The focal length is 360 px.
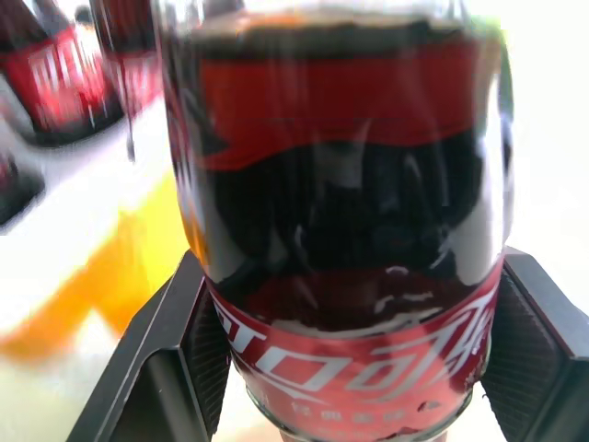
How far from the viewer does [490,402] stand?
0.234 ft

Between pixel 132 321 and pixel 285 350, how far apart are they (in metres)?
0.027

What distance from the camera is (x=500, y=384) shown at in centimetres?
6.8

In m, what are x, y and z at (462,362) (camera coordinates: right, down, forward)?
(0.028, 0.024, 0.060)

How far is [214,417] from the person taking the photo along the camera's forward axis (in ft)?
0.228

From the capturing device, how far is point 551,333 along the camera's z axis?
0.057 metres

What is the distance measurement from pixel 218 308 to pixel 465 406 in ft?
0.161

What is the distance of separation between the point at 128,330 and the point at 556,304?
71 millimetres

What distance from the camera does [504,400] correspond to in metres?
0.067

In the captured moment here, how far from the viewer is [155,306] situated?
0.212ft

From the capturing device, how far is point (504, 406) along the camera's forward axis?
0.221 feet

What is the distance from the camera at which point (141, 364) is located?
55mm

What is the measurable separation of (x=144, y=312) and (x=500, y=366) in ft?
0.217

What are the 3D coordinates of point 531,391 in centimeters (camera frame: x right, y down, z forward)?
(4.0, 2.9, 6.1)

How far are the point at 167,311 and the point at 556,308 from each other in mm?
65

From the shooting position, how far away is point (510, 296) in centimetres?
6.4

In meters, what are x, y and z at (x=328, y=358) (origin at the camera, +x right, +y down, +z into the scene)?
(0.005, 0.021, 0.055)
